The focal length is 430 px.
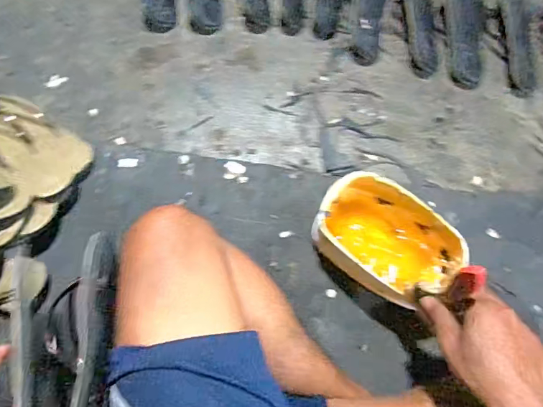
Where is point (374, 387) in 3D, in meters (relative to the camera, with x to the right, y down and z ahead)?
(0.139, 0.248, 0.594)

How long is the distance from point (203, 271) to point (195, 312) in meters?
0.047

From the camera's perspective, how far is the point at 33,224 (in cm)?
58.7

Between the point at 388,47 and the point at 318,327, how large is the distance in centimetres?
50.5

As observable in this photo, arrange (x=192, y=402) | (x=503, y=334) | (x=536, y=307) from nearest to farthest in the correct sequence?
(x=503, y=334) < (x=192, y=402) < (x=536, y=307)

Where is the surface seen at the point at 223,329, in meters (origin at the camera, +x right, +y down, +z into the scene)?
(-0.055, 0.144, 0.500)

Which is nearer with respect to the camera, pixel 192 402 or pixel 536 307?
pixel 192 402

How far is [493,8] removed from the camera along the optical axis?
0.789 metres

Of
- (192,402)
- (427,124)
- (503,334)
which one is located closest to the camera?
(503,334)

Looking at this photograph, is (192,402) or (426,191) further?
(426,191)

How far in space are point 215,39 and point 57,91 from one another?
0.942 feet

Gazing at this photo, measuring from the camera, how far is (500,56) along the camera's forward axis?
76.7 centimetres

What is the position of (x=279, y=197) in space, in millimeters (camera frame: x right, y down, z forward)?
(12, -10, 675)

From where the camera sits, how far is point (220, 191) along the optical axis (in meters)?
0.672

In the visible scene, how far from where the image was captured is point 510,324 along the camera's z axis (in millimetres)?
416

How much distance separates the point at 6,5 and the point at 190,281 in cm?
67.5

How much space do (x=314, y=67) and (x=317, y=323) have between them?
43.5cm

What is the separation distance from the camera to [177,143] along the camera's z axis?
704mm

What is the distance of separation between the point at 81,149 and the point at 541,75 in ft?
2.596

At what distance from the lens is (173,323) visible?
0.486 m

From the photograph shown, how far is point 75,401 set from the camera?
45.0 centimetres

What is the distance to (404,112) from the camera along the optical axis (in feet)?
2.418

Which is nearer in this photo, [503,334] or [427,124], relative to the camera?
[503,334]
